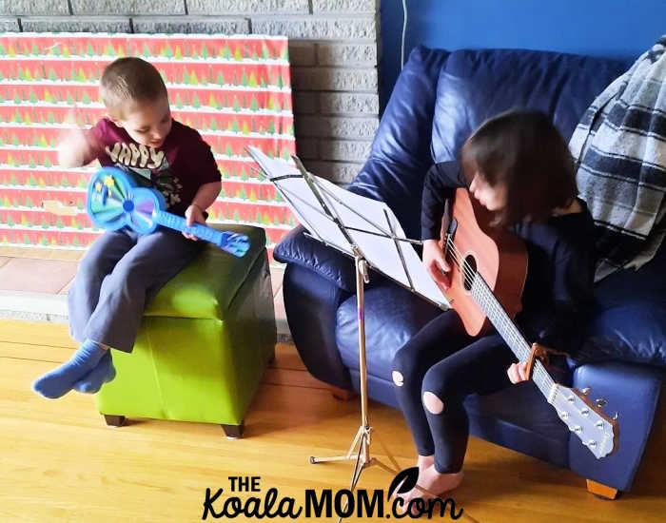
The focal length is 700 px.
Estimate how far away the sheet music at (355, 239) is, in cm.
130.8
